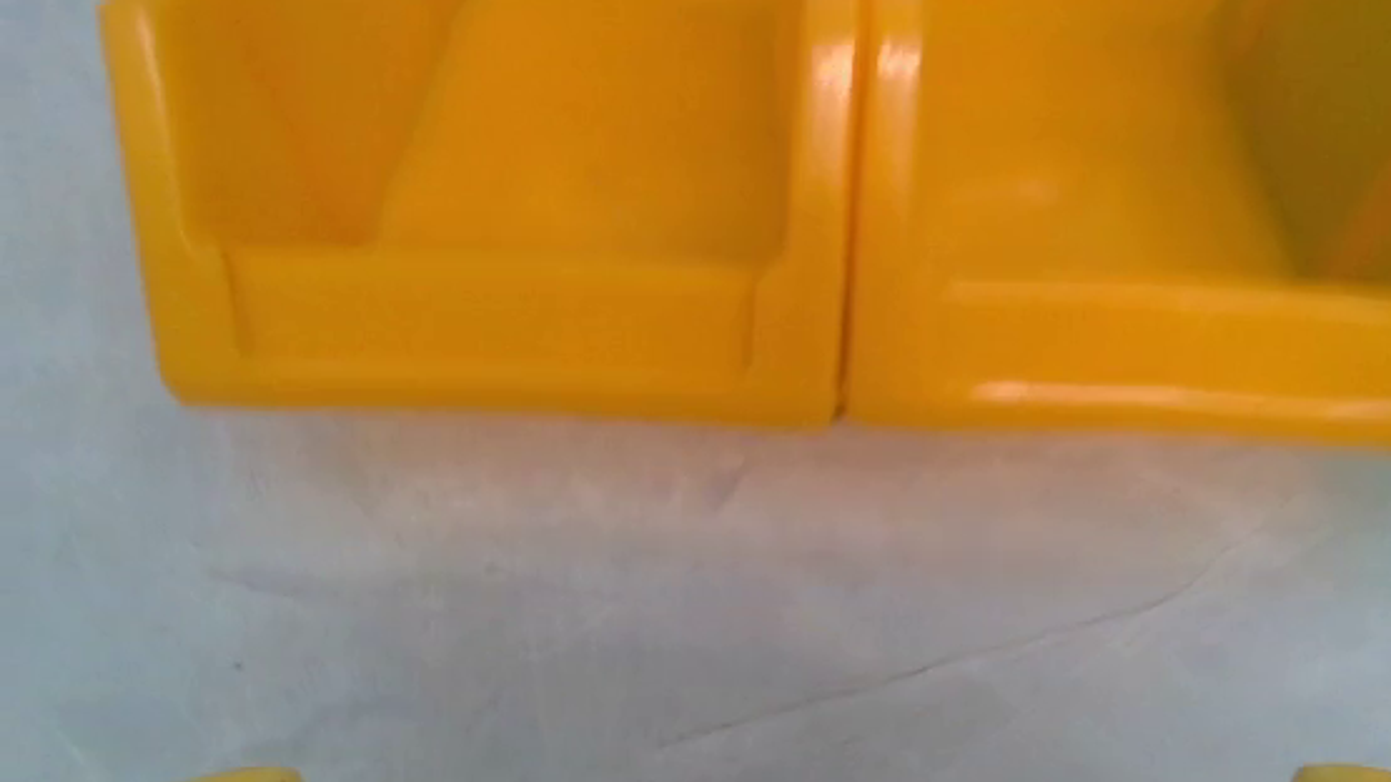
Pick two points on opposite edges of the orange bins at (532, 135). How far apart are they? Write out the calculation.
Physical span ≈ 12.2 cm
Endpoints: (119, 135), (853, 135)
Span in pixels = 853 - 119 = 734 px
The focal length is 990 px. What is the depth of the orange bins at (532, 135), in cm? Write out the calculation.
Distance from the camera = focal length * physical span / span in pixels = 990 * 12.2 / 734 = 16.5 cm
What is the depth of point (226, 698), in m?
0.171
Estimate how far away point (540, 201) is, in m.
0.240
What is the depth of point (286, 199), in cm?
19.3
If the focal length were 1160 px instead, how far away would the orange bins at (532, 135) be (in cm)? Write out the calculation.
Distance from the camera = focal length * physical span / span in pixels = 1160 * 12.2 / 734 = 19.3 cm
